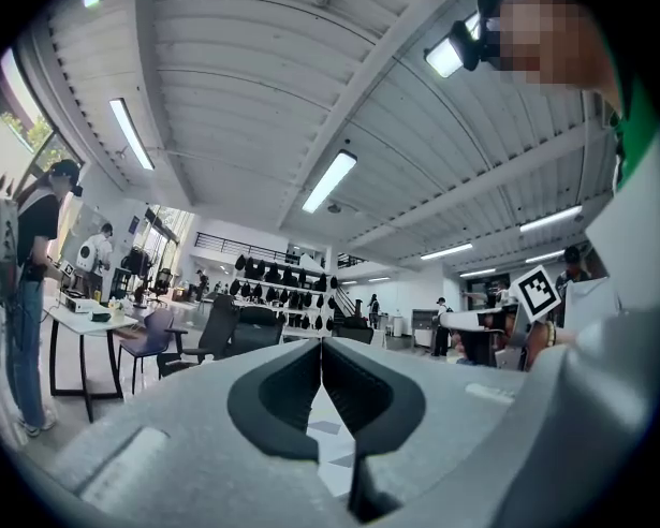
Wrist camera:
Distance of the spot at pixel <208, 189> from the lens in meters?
2.41 metres
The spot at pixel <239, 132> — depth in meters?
1.40 metres
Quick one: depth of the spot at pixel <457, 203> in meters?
2.00 metres
